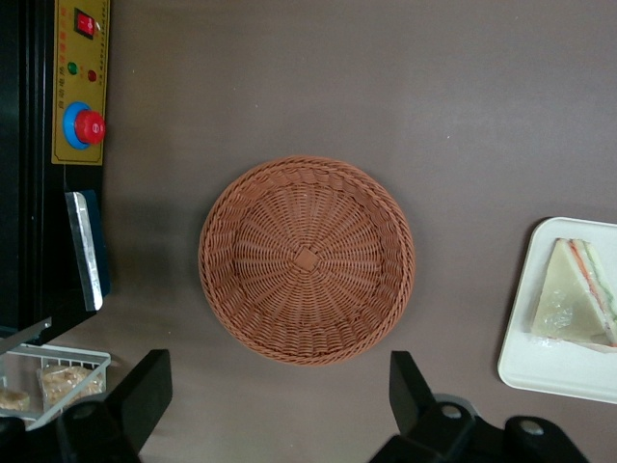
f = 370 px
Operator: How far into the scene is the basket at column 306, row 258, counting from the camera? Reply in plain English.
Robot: The image puts the basket at column 306, row 258 at a depth of 54.7 centimeters.
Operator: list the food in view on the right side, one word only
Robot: Sandwich
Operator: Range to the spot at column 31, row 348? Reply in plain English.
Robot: The spot at column 31, row 348 lies at roughly 61.8 centimeters from the camera.
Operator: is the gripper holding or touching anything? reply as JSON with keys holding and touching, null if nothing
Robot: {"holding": null, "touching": null}
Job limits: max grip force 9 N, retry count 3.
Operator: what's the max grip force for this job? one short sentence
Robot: The max grip force is 9 N.
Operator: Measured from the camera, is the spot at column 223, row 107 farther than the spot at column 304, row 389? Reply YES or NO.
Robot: NO
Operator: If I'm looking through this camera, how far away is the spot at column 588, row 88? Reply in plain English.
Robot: The camera sees the spot at column 588, row 88 at a depth of 48.3 centimeters.
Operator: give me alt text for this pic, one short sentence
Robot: A round wicker basket sits on a grey surface between a black machine and a white tray with a sandwich.
